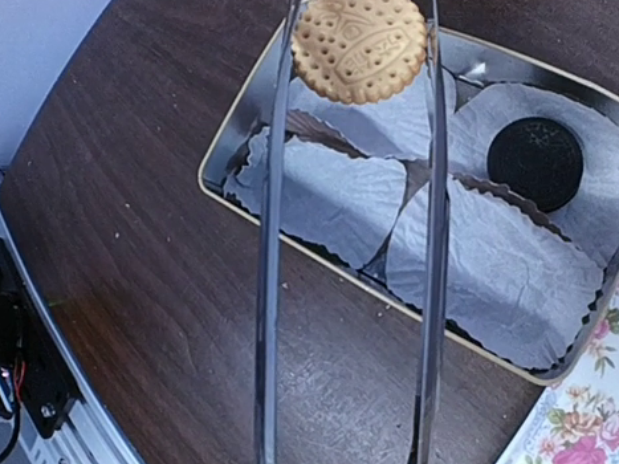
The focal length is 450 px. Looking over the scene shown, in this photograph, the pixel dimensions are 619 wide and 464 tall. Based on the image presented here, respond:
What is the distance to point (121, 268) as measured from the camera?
0.989 feet

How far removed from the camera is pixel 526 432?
0.563 ft

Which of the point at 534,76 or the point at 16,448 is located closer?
the point at 534,76

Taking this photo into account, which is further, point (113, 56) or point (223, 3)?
point (113, 56)

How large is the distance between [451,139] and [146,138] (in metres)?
0.215

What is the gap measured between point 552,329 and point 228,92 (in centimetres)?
23.7

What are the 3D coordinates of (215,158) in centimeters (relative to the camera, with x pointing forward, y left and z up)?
(22.3, 4.8, 3.7)

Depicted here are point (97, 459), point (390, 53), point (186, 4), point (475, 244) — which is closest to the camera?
point (390, 53)

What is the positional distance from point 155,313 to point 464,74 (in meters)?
0.236

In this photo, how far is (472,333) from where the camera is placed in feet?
0.624

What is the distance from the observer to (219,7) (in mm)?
307

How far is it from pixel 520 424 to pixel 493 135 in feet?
0.459

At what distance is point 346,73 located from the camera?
0.144 m

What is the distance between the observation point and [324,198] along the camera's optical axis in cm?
23.5

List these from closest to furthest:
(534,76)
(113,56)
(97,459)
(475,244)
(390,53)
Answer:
(390,53) < (534,76) < (475,244) < (97,459) < (113,56)

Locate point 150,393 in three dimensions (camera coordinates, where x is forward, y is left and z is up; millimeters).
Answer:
(274, 107, -106)

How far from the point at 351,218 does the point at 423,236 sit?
40mm

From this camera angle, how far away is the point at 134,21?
34.9 centimetres

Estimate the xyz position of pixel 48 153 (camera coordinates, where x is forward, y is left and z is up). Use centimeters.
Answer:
(36.9, 24.4, 7.5)

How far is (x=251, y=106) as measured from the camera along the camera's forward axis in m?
0.230

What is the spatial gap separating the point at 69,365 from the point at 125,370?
0.067 m

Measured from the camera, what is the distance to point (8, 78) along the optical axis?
1.242ft

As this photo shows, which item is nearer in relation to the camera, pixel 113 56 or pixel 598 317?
pixel 598 317
